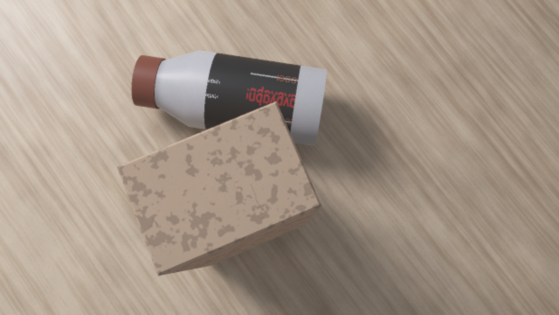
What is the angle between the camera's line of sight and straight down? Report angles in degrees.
10°
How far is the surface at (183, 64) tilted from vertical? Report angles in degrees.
56°
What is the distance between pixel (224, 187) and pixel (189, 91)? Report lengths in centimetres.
12.6cm
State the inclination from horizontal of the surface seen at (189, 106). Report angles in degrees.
42°
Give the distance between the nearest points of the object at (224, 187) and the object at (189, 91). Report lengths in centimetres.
1.1cm
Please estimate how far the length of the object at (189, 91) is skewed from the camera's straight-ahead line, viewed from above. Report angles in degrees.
81°
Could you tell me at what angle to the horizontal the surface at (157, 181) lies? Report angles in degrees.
0°
